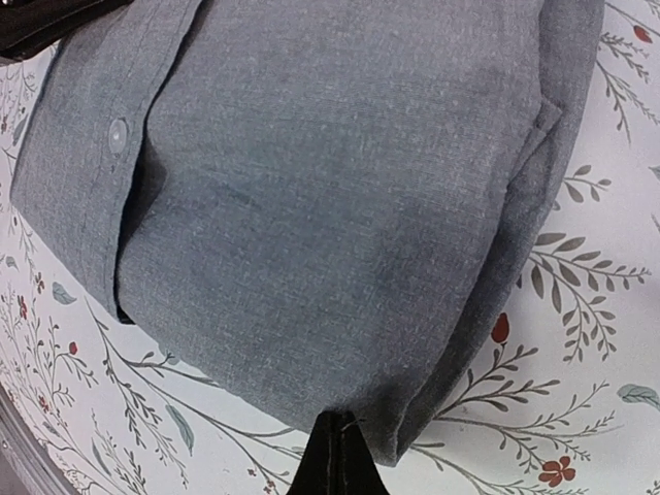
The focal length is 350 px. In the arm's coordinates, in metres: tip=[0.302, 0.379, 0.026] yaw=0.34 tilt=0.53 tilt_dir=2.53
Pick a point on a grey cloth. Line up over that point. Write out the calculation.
Grey cloth: pixel (352, 162)
Spot straight below the gripper: (353, 400)
Offset right in the picture ≈ 0.007 m
Offset up in the picture ≈ 0.073 m
Picture right, in the arm's axes = (cos(yaw), sin(yaw)) = (cos(0.34), sin(0.34)) = (0.943, 0.333)
Picture up, in the arm's axes = (-sin(yaw), cos(yaw)) = (-0.333, 0.943)
Move = offset right · picture right + offset up · picture up = 0.007 · (0.943, 0.333) + 0.073 · (-0.333, 0.943) = (-0.018, 0.071) m
New position = tip + move = (0.302, 0.379) + (-0.018, 0.071) = (0.284, 0.450) m
Length of the move = √((-0.018)² + 0.071²) = 0.073 m
Lined up already (within 0.02 m)? 0.073 ≥ 0.02, so no
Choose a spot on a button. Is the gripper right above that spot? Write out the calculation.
Button: pixel (118, 138)
Spot straight below the gripper: (353, 400)
Offset right in the picture ≈ -0.073 m
Offset up in the picture ≈ 0.091 m
Picture right, in the arm's axes = (cos(yaw), sin(yaw)) = (cos(0.34), sin(0.34)) = (0.943, 0.333)
Picture up, in the arm's axes = (-sin(yaw), cos(yaw)) = (-0.333, 0.943)
Move = offset right · picture right + offset up · picture up = -0.073 · (0.943, 0.333) + 0.091 · (-0.333, 0.943) = (-0.099, 0.062) m
New position = tip + move = (0.302, 0.379) + (-0.099, 0.062) = (0.203, 0.441) m
Length of the move = √((-0.099)² + 0.062²) = 0.117 m
Lined up (within 0.02 m)? 0.117 ≥ 0.02, so no
